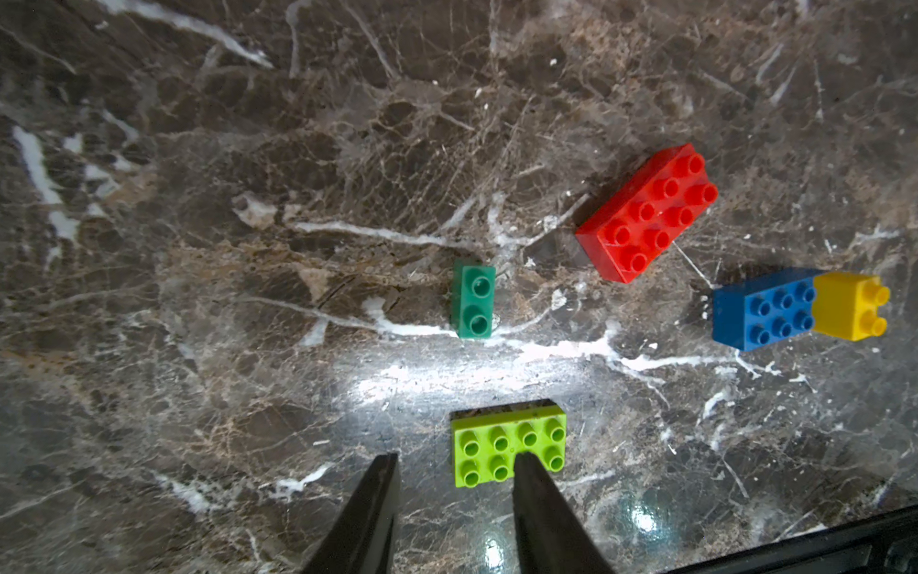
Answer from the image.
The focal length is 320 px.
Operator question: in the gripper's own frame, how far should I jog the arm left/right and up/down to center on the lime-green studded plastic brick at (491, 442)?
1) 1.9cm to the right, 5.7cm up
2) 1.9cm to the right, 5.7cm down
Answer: 2
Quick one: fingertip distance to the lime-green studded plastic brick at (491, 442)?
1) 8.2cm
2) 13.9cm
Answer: 1
